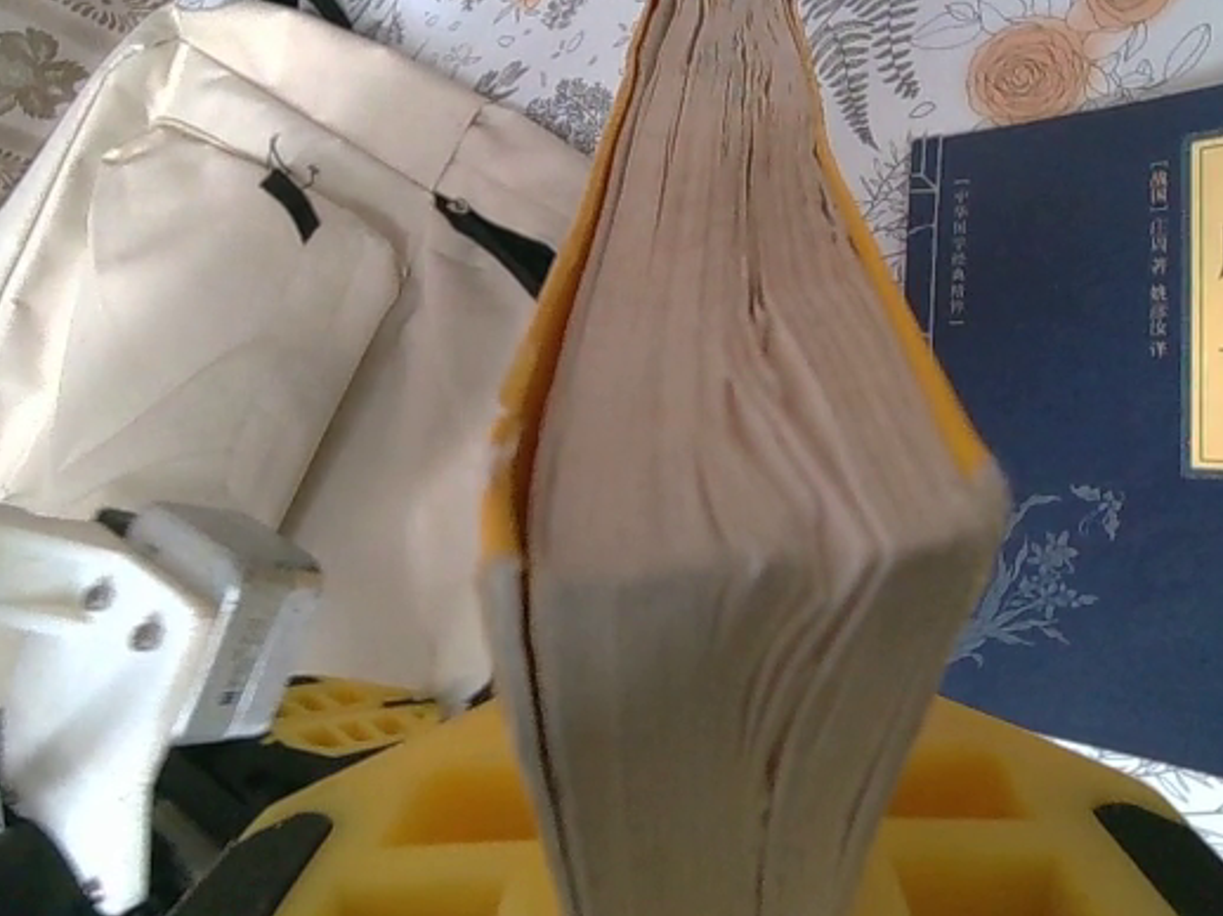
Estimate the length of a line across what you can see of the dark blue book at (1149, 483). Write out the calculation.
True size ≈ 18.3 cm
Edge pixels: (1140, 105), (1156, 759)
Size in the image = sqrt((1156 - 1140)^2 + (759 - 105)^2) = 654 px
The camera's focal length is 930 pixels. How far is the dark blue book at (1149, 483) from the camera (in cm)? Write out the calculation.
Depth = focal length * true size / size in the image = 930 * 18.3 / 654 = 26.0 cm
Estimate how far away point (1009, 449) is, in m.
0.279
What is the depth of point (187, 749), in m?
0.215
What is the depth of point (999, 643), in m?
0.272
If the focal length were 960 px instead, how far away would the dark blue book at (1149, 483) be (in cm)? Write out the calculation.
Depth = focal length * true size / size in the image = 960 * 18.3 / 654 = 26.9 cm
